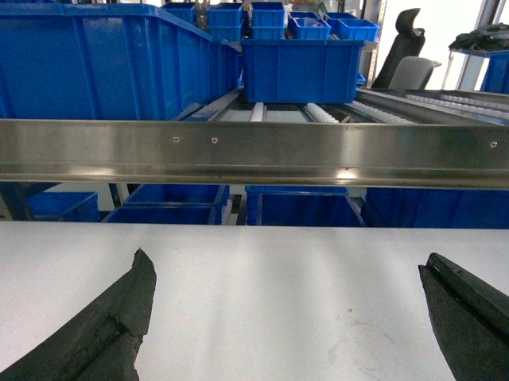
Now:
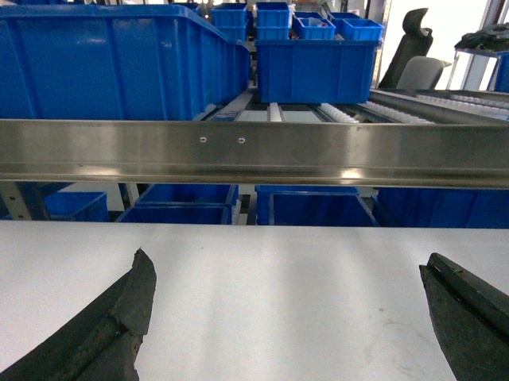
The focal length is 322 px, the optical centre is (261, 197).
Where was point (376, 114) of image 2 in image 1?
[361, 114]
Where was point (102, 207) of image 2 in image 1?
[92, 207]
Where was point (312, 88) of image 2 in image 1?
[298, 88]
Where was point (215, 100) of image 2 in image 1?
[198, 100]
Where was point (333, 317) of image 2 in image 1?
[301, 318]
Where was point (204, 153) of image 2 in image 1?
[178, 153]
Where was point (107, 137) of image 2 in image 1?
[80, 137]
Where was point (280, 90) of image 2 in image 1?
[266, 90]
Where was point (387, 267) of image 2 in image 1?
[361, 268]
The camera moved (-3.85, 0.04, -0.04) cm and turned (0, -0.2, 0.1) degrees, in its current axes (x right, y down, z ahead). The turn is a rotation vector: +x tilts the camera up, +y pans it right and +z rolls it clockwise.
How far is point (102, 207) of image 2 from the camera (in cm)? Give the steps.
Same point in image 1: (92, 207)
Lens distortion: small
Without the rotation = (92, 207) rotated by (0, 0.2, -0.1) degrees = (93, 207)
Disparity in x = 93 − 102 = -9 px, too small to triangulate
Depth by eye ≈ 145.1 cm
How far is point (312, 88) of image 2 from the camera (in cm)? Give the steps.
Same point in image 1: (298, 88)
Lens distortion: small
Without the rotation = (298, 88) rotated by (0, 0.2, -0.1) degrees = (299, 88)
Disparity in x = 299 − 312 = -13 px
Pixels from centre = 299 − 261 = 38 px
Depth = (focal length × move right − pixels from centre × move ahead) ÷ disparity = (322 × (-3.85) − 38 × (-0.04)) ÷ (-13) = (-1239.7 − (-1.52)) ÷ (-13) = -1238.18 ÷ (-13) = 95.2 cm
